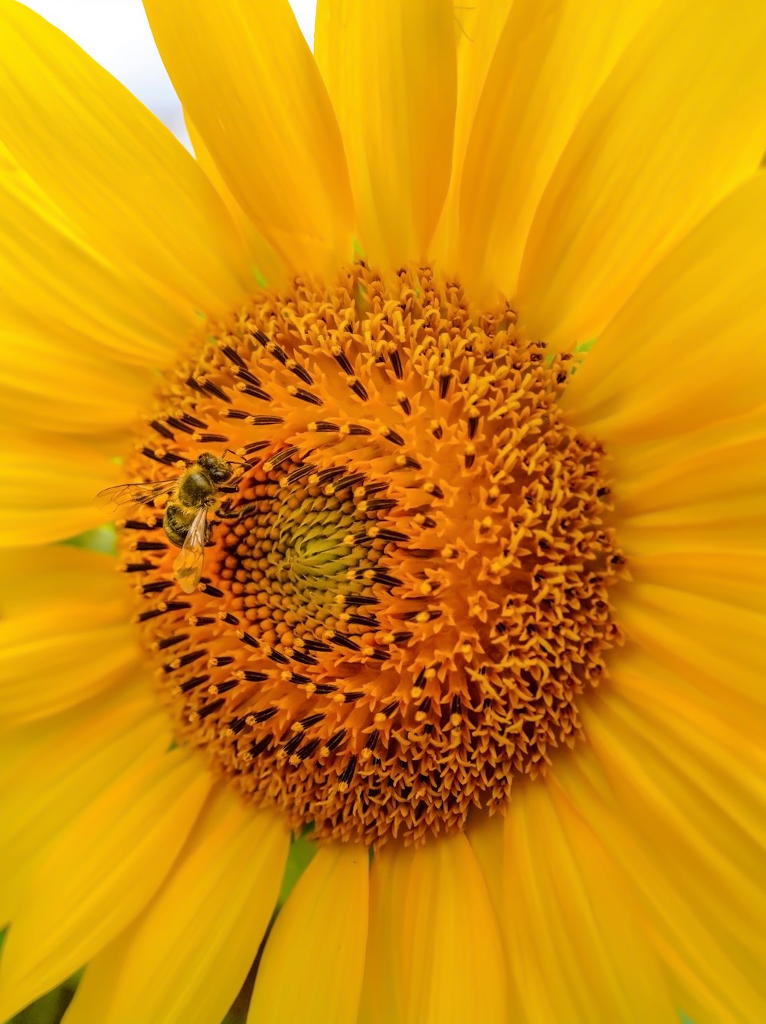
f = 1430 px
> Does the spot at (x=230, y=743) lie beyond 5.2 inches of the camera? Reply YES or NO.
YES
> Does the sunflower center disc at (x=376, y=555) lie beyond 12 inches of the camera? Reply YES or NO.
NO
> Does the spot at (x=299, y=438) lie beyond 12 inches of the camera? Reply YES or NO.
NO
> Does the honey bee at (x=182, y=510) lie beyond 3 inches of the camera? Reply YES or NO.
YES
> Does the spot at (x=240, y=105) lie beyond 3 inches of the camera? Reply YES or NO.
YES
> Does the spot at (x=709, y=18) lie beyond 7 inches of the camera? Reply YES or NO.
NO
